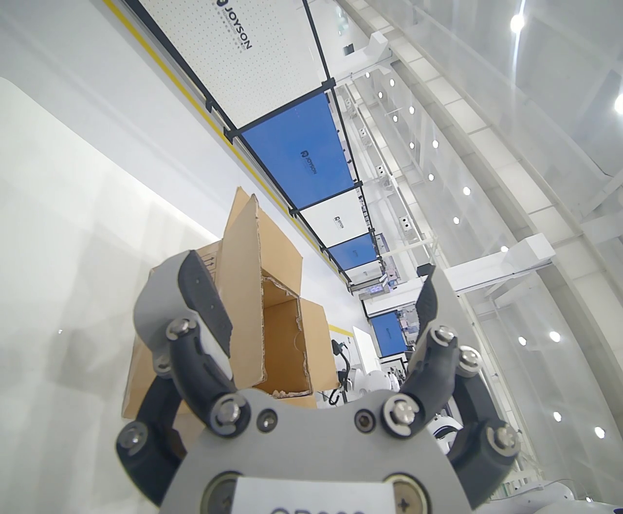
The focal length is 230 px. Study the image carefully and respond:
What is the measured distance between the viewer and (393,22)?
6.72 metres

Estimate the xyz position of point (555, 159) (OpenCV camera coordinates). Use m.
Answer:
(4.741, -1.945, 4.235)

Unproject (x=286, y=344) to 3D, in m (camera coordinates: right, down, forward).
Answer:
(-0.073, 0.217, 0.572)

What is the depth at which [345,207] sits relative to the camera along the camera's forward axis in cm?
354.2

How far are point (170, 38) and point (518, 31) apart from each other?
590.5 cm

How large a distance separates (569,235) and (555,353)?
269.9 cm

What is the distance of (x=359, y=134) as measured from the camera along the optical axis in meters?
7.68

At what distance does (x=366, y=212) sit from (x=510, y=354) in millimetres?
5723

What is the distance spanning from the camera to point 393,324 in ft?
19.86

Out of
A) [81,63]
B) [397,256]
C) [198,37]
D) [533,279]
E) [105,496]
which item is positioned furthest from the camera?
[397,256]

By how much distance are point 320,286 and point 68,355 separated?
11.455ft

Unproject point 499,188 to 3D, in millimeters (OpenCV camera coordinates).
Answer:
(4344, -1632, 5353)

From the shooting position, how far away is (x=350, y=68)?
6.90 meters

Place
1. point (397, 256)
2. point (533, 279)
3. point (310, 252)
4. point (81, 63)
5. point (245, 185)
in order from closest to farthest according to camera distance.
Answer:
point (81, 63) → point (245, 185) → point (310, 252) → point (533, 279) → point (397, 256)

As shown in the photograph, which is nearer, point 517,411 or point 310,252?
point 310,252

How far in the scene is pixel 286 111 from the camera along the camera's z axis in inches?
88.12

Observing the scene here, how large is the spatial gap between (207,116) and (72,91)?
4.024ft

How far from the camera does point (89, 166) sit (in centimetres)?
36.2

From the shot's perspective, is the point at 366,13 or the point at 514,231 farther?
the point at 366,13

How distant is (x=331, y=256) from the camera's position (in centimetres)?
464.0

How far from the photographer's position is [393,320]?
6.09 meters

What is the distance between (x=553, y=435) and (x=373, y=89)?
1137.9cm

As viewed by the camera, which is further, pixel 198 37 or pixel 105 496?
pixel 198 37
